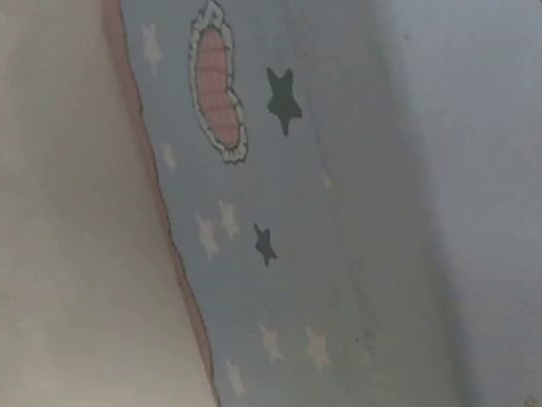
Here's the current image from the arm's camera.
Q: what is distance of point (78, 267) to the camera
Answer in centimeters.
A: 12.0 centimeters
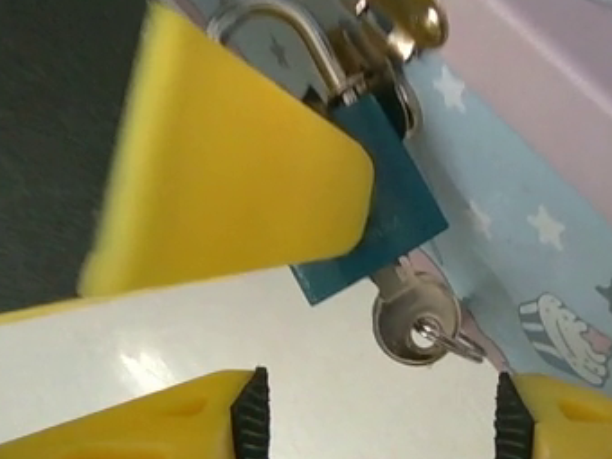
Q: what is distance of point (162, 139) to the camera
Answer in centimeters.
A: 8.1 centimeters
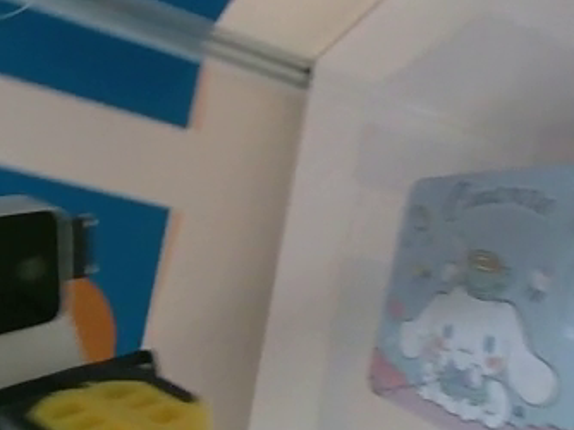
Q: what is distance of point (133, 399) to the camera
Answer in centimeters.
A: 21.2 centimeters
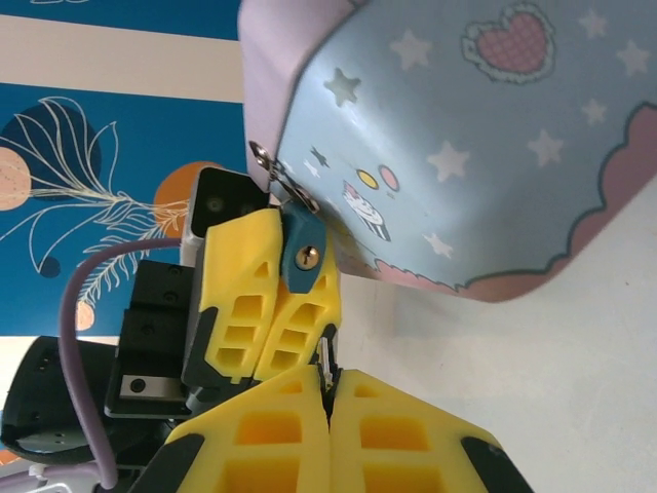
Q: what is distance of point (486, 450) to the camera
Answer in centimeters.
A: 6.1 centimeters
